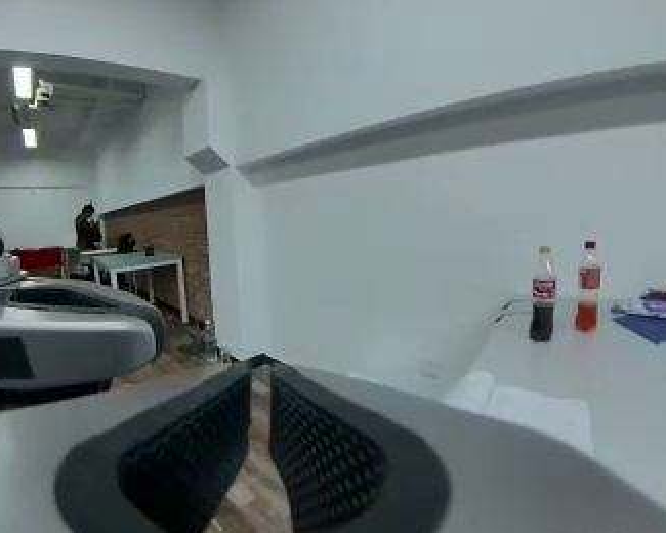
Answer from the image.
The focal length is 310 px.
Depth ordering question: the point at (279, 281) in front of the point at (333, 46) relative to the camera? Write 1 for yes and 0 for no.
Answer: 0
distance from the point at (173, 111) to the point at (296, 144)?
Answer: ~6.2 ft
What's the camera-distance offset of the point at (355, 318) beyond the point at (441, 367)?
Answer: ~0.9 ft
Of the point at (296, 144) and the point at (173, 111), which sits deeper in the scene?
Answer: The point at (173, 111)
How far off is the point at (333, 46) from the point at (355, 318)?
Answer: ~4.8 ft
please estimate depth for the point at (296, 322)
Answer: ~6.8 ft
